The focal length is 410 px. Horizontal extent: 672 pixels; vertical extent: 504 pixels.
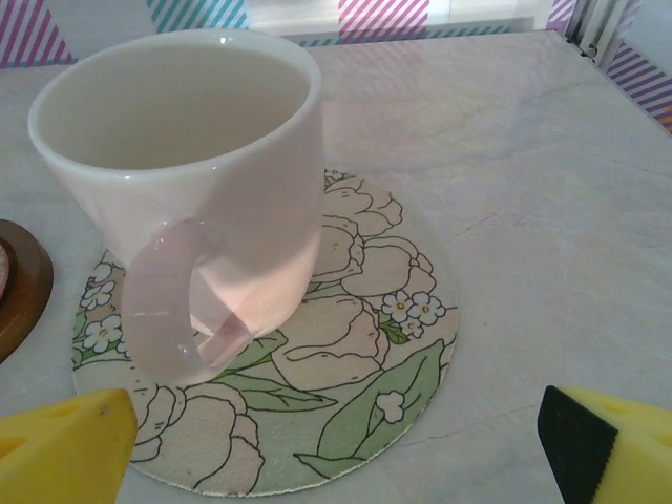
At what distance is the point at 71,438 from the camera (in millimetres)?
73

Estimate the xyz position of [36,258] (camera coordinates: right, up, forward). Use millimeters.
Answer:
(-147, -3, 203)

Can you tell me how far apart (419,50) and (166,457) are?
359 mm

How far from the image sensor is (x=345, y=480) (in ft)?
0.473

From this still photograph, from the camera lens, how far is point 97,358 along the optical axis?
176mm

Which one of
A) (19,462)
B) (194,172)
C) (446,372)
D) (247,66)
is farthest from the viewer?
(446,372)

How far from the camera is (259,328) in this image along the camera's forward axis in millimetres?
161

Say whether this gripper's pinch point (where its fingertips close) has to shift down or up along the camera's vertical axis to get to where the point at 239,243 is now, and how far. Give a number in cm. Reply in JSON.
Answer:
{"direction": "up", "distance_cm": 3.8}

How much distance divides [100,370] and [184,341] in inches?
4.30

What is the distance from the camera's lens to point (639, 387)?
162mm

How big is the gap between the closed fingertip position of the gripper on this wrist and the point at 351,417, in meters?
0.071

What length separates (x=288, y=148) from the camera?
0.344 ft

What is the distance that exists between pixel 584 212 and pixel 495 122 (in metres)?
0.095

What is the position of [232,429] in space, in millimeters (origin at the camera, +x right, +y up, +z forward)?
(-37, -67, 156)

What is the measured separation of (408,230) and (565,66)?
238mm

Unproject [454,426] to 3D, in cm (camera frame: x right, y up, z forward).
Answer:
(4.6, -6.6, 15.5)

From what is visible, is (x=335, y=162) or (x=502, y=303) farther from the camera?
(x=335, y=162)

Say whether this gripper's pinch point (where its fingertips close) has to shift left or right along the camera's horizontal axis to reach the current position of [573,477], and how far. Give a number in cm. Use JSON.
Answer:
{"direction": "right", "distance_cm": 4.7}

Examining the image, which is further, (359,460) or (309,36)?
(309,36)

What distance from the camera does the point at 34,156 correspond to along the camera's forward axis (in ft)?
0.909

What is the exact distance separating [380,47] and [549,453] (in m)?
0.362

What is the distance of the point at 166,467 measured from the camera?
14.8cm

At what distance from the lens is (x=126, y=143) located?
5.56 inches

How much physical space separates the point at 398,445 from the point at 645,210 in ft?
0.629

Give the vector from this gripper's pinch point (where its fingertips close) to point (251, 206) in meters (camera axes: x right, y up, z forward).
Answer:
(-0.022, 0.047, 0.015)

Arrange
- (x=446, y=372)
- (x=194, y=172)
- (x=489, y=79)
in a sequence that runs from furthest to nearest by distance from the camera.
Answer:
(x=489, y=79) → (x=446, y=372) → (x=194, y=172)
